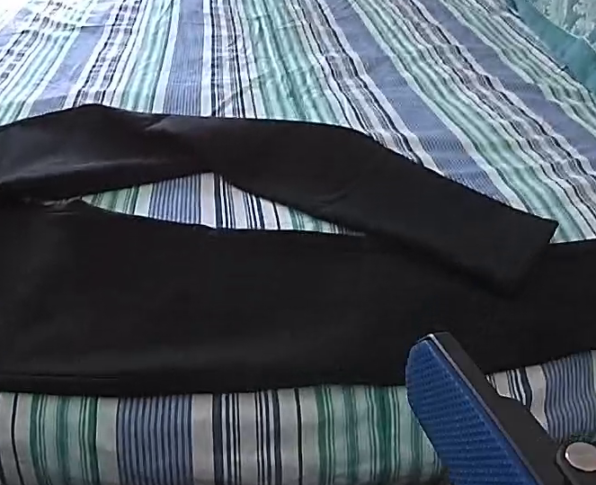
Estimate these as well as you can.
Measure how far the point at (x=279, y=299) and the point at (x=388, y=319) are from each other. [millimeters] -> 89 millimeters
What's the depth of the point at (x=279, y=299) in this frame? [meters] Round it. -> 0.44 meters
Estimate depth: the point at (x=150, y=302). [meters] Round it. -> 0.43 meters
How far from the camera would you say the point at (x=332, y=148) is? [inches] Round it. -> 25 inches
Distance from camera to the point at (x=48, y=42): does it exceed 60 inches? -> no
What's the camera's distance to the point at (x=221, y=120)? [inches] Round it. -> 26 inches
